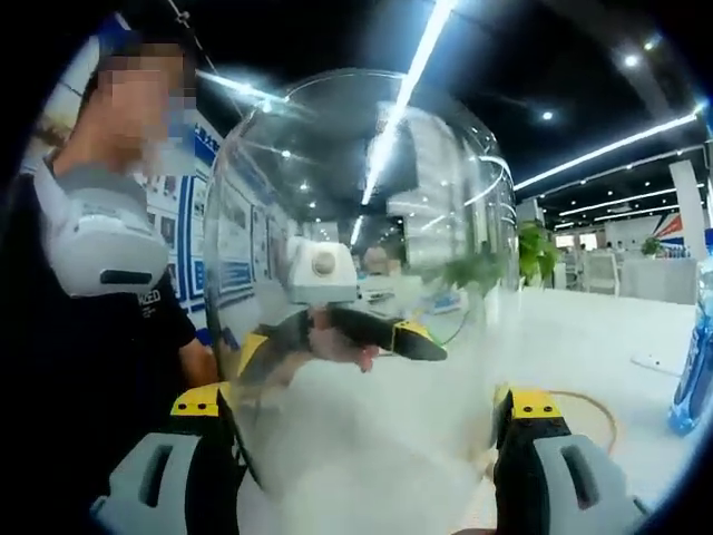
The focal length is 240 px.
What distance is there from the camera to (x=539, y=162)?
280.4 cm

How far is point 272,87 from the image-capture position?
177.3 centimetres

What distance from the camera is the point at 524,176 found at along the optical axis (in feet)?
11.056

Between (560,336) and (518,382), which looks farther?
(560,336)

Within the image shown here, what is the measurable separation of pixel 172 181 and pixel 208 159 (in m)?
0.700

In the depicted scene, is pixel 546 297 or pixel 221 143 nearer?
pixel 546 297

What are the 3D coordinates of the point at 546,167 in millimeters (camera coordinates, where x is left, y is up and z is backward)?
(-3138, 1847, -2873)

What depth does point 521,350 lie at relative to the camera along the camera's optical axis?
375mm

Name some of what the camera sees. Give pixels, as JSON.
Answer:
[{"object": "clear dome cover", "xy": [357, 279]}, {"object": "person", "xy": [95, 368]}]

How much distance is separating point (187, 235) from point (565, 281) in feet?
17.866

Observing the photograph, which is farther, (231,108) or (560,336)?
(231,108)

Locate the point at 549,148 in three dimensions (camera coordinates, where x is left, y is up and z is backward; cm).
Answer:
(-283.1, 192.7, -239.1)

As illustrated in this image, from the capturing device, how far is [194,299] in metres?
1.573

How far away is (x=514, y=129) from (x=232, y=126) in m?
3.698

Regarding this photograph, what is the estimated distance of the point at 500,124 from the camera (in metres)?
2.309

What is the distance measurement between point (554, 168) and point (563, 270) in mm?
1852

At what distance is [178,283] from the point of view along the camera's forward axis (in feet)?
4.511

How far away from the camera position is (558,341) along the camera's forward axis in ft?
1.196
